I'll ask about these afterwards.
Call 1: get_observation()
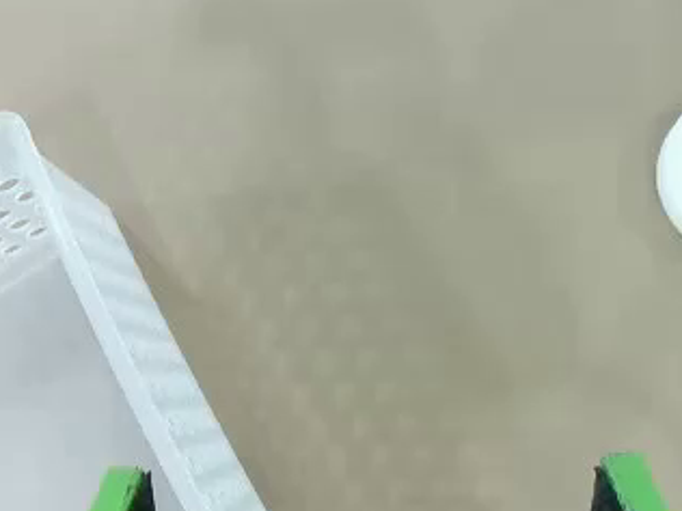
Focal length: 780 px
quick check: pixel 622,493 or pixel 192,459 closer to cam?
pixel 622,493

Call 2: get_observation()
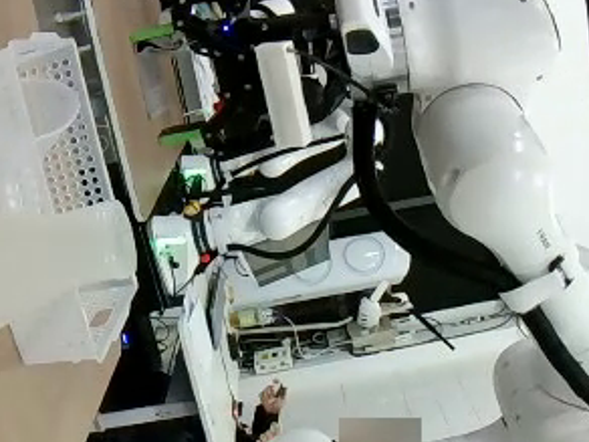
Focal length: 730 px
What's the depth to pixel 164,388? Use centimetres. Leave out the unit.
259

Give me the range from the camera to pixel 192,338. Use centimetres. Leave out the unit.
203

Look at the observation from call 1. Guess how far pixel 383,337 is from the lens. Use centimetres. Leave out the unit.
25

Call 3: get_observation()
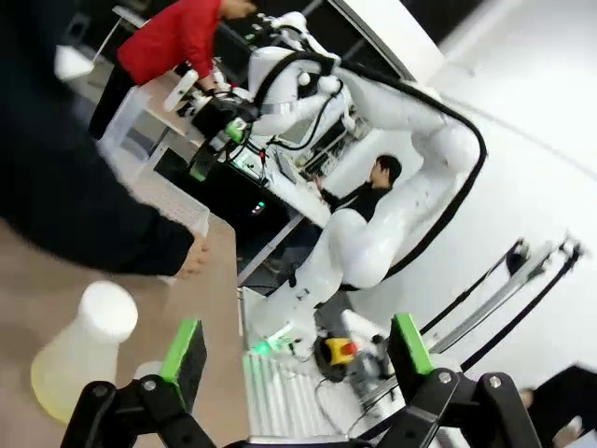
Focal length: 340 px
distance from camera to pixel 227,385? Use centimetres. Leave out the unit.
49

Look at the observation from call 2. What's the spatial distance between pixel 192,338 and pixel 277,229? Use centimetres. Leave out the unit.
39

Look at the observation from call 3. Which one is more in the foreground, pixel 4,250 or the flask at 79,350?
flask at 79,350

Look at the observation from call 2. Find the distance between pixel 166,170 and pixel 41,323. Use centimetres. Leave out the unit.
160

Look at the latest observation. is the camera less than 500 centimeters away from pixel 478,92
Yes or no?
yes

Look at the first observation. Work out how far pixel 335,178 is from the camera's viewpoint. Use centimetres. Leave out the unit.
26

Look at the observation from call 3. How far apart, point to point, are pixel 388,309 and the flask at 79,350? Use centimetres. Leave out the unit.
302

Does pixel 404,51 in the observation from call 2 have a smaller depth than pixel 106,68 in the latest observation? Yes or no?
yes

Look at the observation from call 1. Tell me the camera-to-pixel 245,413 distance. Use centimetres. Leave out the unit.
25

